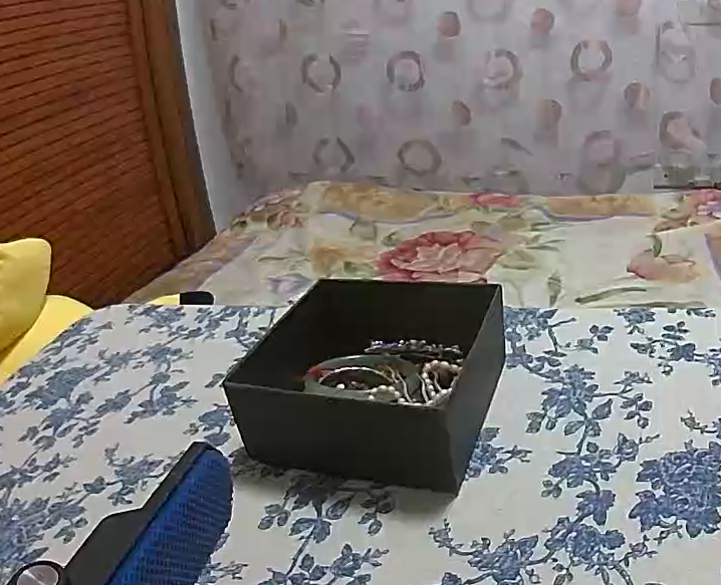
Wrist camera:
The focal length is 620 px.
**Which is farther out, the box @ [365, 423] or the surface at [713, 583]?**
The box @ [365, 423], I'd say.

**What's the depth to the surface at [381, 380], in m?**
That's 0.382 m.

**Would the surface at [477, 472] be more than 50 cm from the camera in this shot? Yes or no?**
no

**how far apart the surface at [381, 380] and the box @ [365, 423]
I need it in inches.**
approx 3.3 in

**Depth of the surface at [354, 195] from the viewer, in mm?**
About 1565 mm.

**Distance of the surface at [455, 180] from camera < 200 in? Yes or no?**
yes

